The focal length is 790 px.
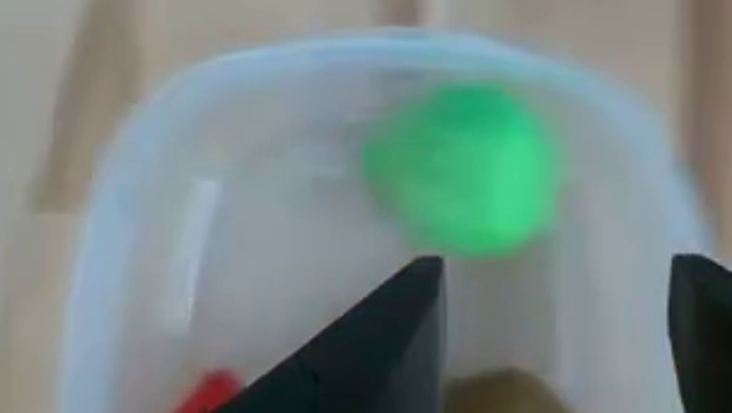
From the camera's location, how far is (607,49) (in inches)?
9.75

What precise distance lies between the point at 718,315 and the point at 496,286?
0.168m

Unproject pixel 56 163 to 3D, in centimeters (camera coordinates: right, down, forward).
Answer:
(-10.0, -1.5, 27.6)

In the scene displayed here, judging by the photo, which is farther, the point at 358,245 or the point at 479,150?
the point at 358,245

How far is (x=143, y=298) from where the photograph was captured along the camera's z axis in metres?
0.268

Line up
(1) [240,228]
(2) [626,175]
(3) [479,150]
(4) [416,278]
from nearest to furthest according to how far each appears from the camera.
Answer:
(4) [416,278], (3) [479,150], (2) [626,175], (1) [240,228]

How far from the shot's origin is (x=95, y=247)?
0.272m

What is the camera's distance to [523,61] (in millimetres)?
252

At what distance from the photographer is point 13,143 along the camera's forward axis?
279 mm

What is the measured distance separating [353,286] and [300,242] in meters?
0.022

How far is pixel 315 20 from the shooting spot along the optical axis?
0.868ft

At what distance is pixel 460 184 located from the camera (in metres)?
0.217

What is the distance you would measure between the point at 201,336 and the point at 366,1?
4.78 inches

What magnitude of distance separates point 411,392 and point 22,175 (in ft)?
0.754

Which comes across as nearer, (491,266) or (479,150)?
(479,150)

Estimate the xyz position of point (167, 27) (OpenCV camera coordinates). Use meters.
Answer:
(-0.065, -0.060, 0.273)

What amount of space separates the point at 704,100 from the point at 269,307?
0.512 ft

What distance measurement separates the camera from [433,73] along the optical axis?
0.842 feet

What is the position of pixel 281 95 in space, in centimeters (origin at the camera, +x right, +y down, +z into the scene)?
(-2.7, -3.7, 26.5)

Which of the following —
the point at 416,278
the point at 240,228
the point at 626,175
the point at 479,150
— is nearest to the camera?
the point at 416,278

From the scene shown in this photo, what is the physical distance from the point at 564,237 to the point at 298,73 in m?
0.103

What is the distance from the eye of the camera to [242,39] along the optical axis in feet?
0.880
